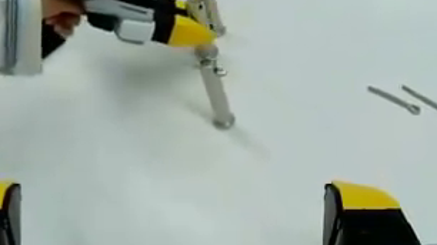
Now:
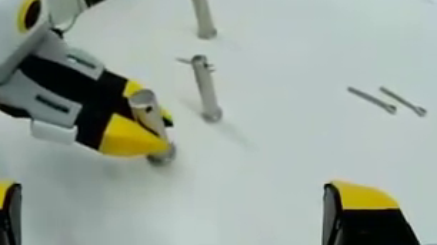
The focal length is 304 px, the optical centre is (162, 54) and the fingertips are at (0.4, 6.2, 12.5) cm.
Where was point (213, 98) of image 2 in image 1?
[225, 104]
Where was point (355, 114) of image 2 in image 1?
[375, 116]
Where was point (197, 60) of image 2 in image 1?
[206, 64]
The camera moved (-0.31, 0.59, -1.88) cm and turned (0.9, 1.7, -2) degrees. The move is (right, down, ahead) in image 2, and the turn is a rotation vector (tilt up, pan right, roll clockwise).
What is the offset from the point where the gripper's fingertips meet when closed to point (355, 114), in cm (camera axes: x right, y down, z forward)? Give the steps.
Match in image 1: (375, 116)
Lens distortion: too large to triangulate
Depth by eye ≈ 21.6 cm
Right of the camera ≈ 16.3 cm
Down from the camera ≈ 5.1 cm
Offset = (right, down, depth) - fingertips = (16.3, 5.1, 21.6) - (0.4, 6.2, 12.5) = (15.9, -1.1, 9.1) cm
Would the fingertips close on that exact spot? no
